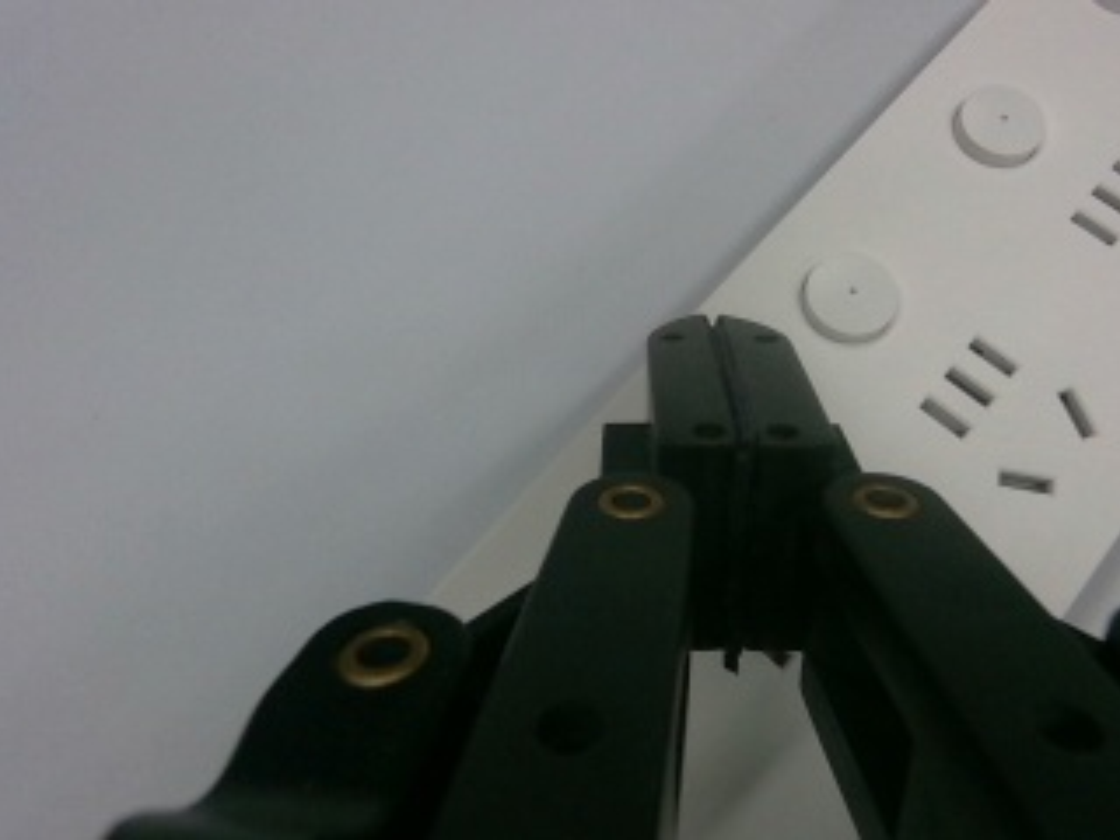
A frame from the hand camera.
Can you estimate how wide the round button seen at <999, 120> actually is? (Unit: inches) 0.6 in
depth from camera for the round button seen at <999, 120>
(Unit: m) 0.126 m
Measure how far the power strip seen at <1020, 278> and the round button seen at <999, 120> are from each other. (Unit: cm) 2.8 cm
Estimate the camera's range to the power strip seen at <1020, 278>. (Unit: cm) 12.0 cm
